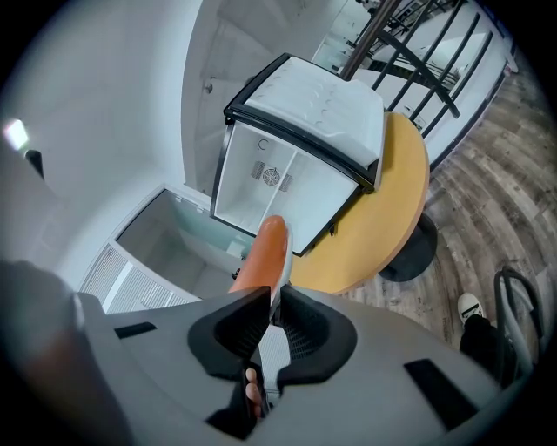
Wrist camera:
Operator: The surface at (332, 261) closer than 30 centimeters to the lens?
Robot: no
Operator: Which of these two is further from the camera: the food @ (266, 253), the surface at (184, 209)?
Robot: surface at (184, 209)
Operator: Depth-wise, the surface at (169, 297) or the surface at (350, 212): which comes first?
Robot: surface at (350, 212)
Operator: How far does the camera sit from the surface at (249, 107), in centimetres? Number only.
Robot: 26.7
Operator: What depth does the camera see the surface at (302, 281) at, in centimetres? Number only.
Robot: 54.4
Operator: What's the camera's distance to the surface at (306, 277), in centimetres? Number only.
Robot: 52.8
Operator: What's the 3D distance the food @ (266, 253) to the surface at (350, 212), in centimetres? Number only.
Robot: 41.0
